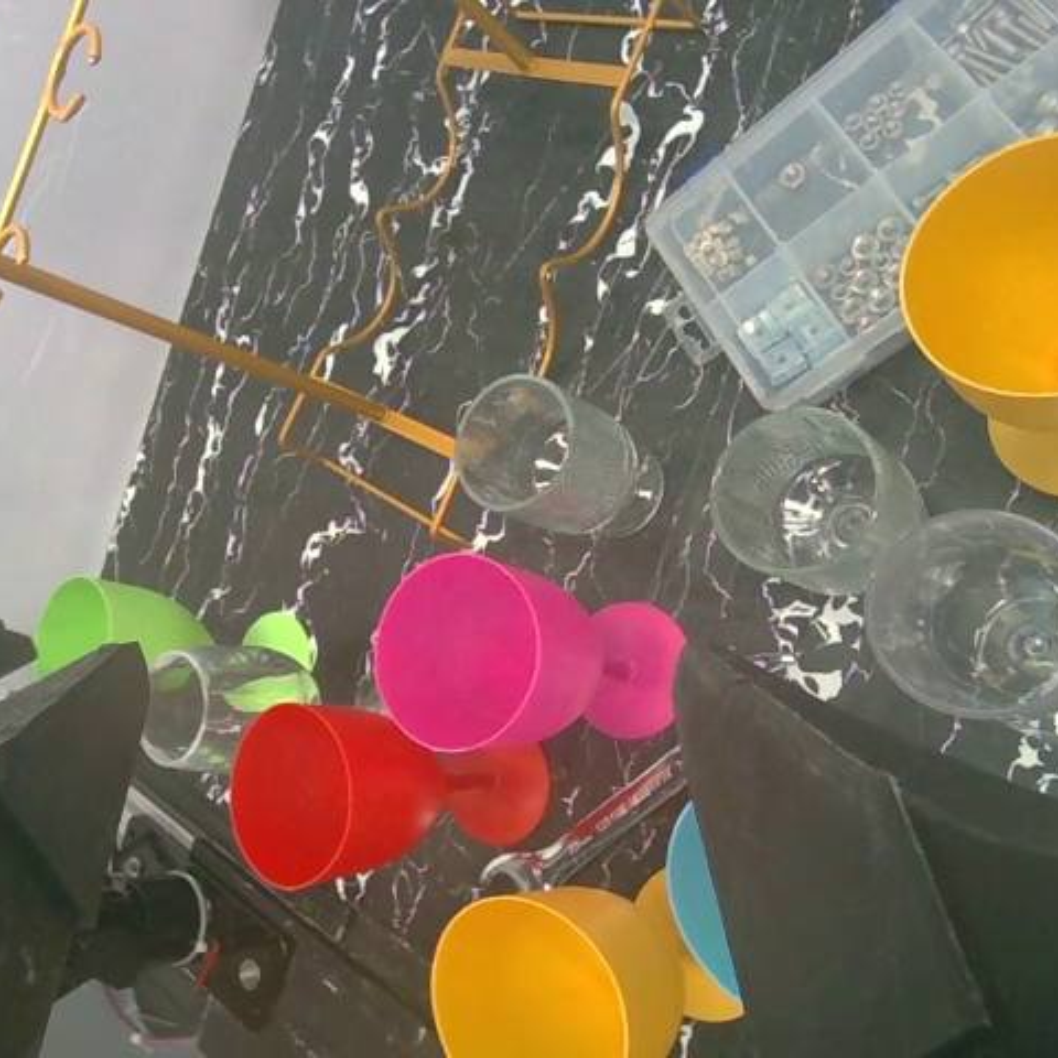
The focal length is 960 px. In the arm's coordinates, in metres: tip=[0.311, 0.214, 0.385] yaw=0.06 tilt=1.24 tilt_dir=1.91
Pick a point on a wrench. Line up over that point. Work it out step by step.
Wrench: pixel (642, 799)
Going straight down, the gripper lands at: (925, 748)
Error right in the picture ≈ -0.140 m
Error up in the picture ≈ -0.020 m
Picture right, in the arm's axes = (cos(yaw), sin(yaw)) = (cos(0.06), sin(0.06)) = (0.998, 0.060)
Picture up, in the arm's axes = (-sin(yaw), cos(yaw)) = (-0.060, 0.998)
Move = error right × picture right + error up × picture up = -0.140 × (0.998, 0.060) + (-0.020) × (-0.060, 0.998) = (-0.139, -0.028) m
Goal = tip + move = (0.311, 0.214) + (-0.139, -0.028) = (0.172, 0.186) m
Distance to move = √((-0.139)² + (-0.028)²) = 0.142 m
Lined up before the move (within 0.02 m)? 0.142 ≥ 0.02, so no
